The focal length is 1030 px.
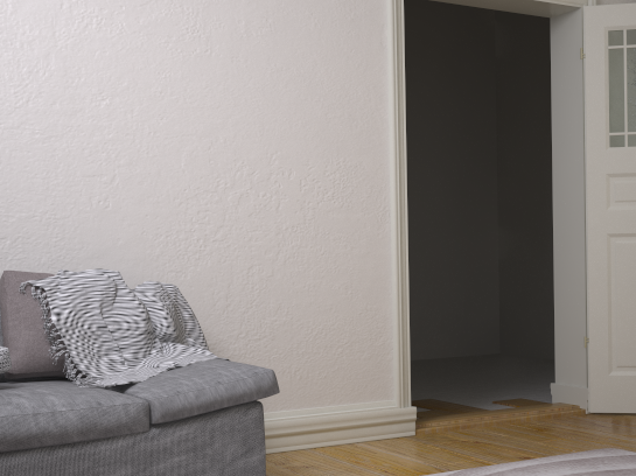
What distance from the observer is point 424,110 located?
8948 mm

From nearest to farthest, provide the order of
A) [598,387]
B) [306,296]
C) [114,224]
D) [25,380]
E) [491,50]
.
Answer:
[25,380], [114,224], [306,296], [598,387], [491,50]

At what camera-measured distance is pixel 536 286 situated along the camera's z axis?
8738 mm

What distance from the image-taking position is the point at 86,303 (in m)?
3.80

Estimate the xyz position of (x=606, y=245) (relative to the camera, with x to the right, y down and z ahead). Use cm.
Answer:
(152, 4, 532)

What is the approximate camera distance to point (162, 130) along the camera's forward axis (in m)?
4.46

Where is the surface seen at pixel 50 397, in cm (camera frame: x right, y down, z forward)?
(-79, 48, 321)

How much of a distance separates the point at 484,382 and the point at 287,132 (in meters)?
3.09

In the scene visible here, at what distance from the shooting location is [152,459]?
3207 mm

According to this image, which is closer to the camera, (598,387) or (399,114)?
(399,114)

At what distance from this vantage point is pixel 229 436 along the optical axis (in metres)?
3.31

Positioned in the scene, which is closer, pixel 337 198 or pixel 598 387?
pixel 337 198

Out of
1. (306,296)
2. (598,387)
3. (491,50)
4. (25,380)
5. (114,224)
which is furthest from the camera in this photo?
(491,50)

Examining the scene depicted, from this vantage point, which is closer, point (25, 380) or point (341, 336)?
point (25, 380)

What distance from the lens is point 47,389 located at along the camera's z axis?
11.0 ft

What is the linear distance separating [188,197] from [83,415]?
1.54m

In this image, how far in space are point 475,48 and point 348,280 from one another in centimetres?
495

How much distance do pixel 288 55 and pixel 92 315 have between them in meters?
1.58

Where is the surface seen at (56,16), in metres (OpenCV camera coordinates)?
(-1.01, -0.86, 4.29)

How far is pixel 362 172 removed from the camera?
485cm

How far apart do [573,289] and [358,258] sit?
4.53 feet

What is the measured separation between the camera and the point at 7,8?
4.21m

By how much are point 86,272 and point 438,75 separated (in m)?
5.68
